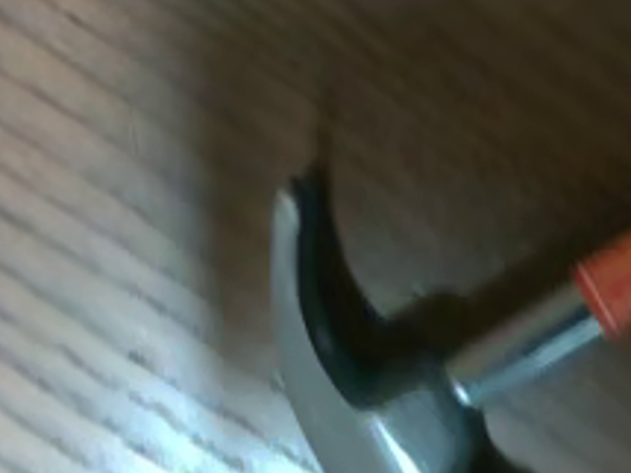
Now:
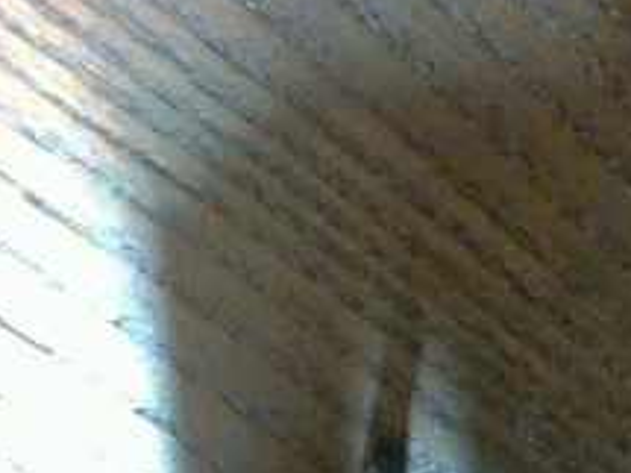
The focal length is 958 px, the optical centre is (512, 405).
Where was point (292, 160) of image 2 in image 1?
out of view
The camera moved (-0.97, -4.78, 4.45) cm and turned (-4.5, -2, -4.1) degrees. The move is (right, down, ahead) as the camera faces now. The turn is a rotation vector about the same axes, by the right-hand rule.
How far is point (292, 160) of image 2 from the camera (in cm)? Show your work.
Same point in image 1: out of view, so can't triangulate
Depth by eye ~ 7.6 cm
